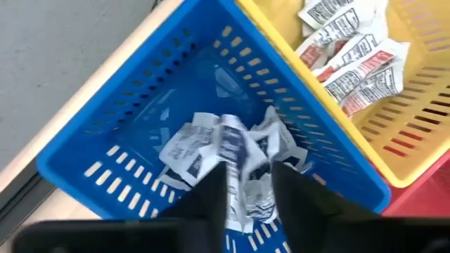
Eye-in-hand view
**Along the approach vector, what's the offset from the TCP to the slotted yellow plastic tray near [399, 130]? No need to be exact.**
5 centimeters.

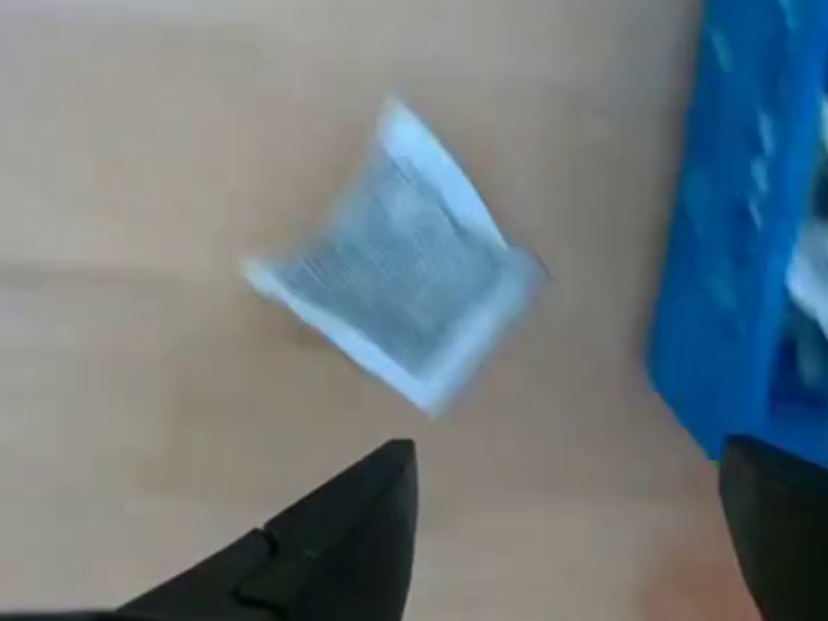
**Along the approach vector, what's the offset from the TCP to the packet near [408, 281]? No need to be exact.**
4 centimeters.

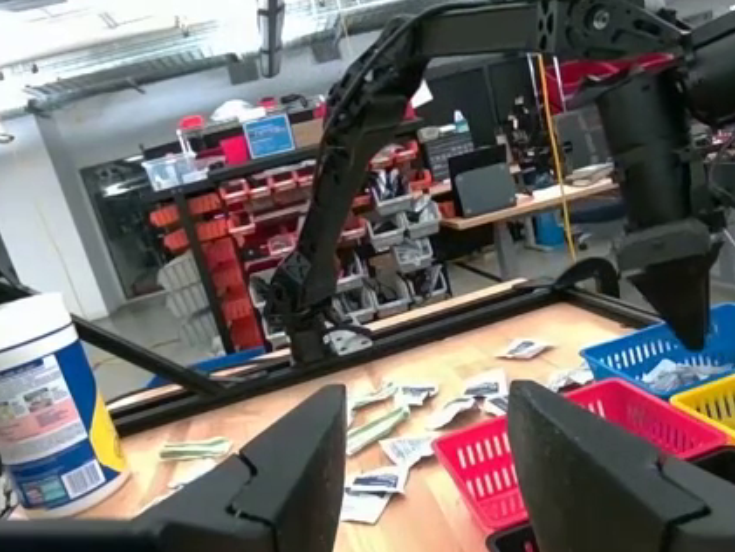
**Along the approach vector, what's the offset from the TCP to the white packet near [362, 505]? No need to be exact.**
27 centimeters.

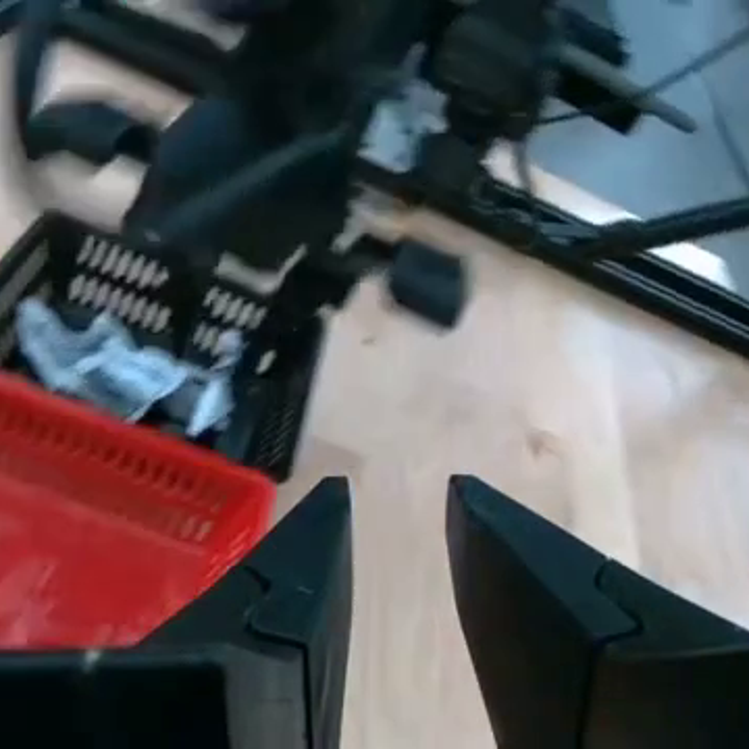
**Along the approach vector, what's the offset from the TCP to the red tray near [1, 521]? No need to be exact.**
15 centimeters.

